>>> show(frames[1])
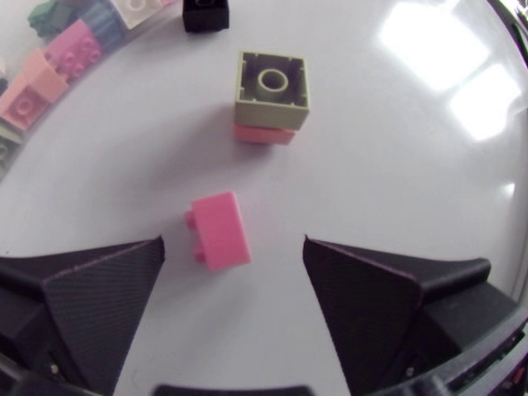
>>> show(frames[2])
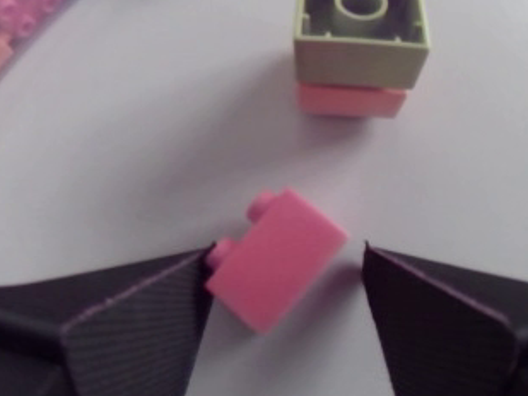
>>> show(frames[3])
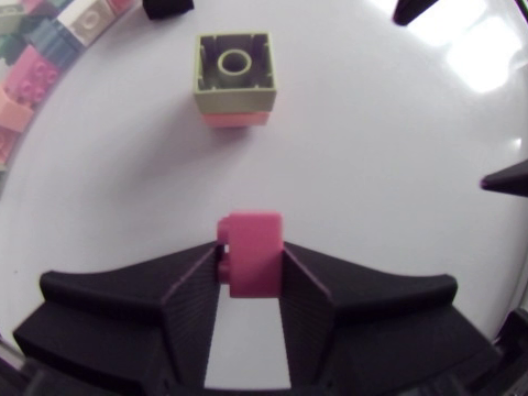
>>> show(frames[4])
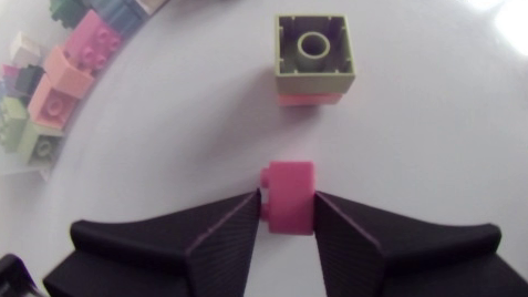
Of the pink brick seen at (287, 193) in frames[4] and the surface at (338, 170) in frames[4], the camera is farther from the surface at (338, 170) in frames[4].
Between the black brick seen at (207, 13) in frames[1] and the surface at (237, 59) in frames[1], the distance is 3.8 centimetres.
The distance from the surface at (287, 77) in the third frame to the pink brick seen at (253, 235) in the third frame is 9.5 centimetres.
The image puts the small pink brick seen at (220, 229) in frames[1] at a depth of 10.3 centimetres.
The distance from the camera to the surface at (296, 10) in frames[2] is 8.3 centimetres.
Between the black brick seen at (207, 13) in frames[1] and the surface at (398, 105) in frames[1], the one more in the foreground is the black brick seen at (207, 13) in frames[1].
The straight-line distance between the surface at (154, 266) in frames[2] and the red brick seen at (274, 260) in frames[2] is 3.0 centimetres.
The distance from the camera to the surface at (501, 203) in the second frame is 11.3 centimetres.
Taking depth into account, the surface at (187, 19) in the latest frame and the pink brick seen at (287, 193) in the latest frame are 13.0 centimetres apart.
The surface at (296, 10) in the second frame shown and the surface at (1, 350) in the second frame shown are 9.0 centimetres apart.
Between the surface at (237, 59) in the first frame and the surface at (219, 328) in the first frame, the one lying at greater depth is the surface at (237, 59) in the first frame.
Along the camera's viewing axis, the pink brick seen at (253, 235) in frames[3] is 9.5 centimetres out.
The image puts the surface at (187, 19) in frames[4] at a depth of 14.9 centimetres.
